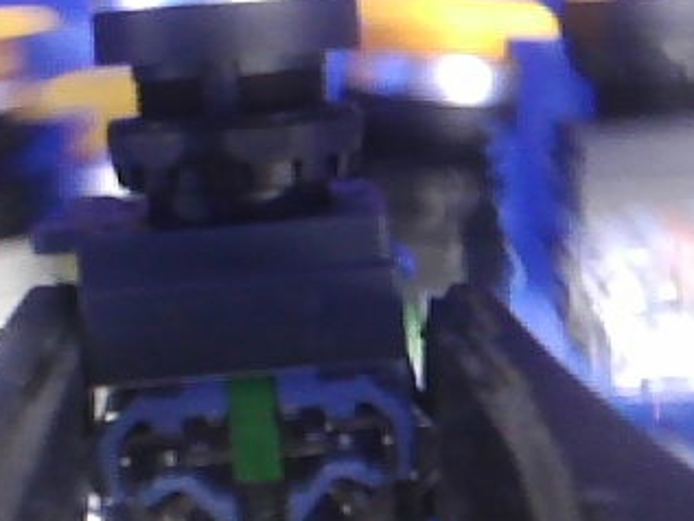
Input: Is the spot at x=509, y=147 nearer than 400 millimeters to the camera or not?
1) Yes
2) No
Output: 1)
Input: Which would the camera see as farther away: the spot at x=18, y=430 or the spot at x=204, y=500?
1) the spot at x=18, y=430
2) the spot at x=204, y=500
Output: 2)
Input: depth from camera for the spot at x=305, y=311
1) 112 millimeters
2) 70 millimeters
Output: 1)
